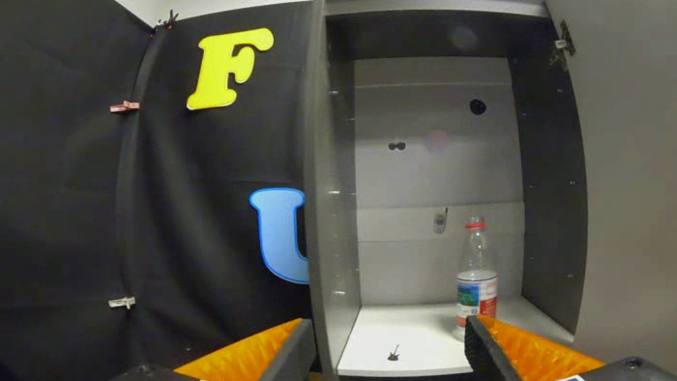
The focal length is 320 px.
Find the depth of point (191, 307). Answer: It's roughly 0.861 meters from the lens.
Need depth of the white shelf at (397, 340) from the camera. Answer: The white shelf at (397, 340) sits about 0.444 meters away.
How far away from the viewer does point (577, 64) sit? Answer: 0.294 meters from the camera.
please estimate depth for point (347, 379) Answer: About 0.375 meters from the camera.
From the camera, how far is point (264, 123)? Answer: Approximately 0.854 meters.
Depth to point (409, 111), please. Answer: Point (409, 111) sits about 0.624 meters away.
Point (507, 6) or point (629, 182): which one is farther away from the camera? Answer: Point (507, 6) is further away.
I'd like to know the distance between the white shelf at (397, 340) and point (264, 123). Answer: Estimated: 0.710 meters.
